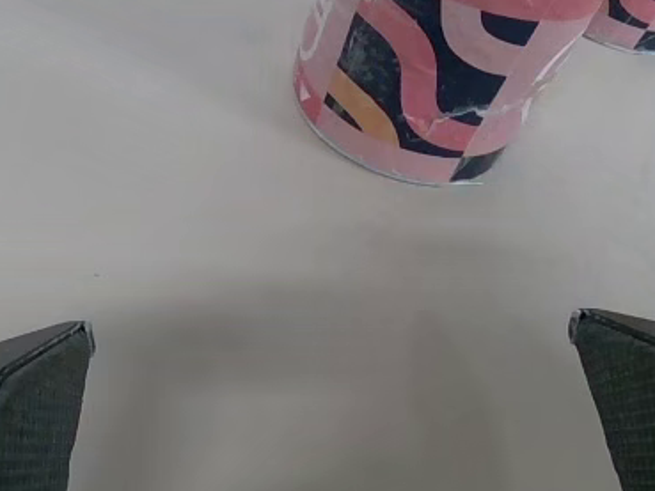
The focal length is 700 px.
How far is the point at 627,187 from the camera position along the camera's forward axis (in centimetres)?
19.3

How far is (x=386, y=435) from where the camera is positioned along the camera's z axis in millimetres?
120

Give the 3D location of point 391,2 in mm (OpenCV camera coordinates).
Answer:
(12, -48, 141)

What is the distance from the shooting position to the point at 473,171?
17.2 cm

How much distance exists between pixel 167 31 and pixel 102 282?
8.2cm

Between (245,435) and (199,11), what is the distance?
4.74 inches

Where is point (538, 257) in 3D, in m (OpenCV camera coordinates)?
(0.048, 0.003, 0.163)

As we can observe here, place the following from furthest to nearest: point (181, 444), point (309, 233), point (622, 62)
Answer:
1. point (622, 62)
2. point (309, 233)
3. point (181, 444)

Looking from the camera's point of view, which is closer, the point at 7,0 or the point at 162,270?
the point at 162,270

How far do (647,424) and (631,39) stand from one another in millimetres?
210

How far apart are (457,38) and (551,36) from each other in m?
0.019

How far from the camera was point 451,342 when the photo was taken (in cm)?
13.7

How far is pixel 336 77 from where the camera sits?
0.527 ft

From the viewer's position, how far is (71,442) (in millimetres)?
92

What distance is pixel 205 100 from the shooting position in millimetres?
165

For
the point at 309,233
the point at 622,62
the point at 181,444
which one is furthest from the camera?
the point at 622,62

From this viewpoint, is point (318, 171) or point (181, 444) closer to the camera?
point (181, 444)

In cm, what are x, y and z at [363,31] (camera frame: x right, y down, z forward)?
(0.7, -4.5, 14.9)

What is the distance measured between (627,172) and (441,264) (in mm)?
78

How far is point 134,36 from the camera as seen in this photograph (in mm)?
171

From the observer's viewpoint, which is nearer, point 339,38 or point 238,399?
point 238,399

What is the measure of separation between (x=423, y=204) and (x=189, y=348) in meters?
0.069

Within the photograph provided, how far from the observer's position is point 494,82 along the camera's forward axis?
0.488 ft
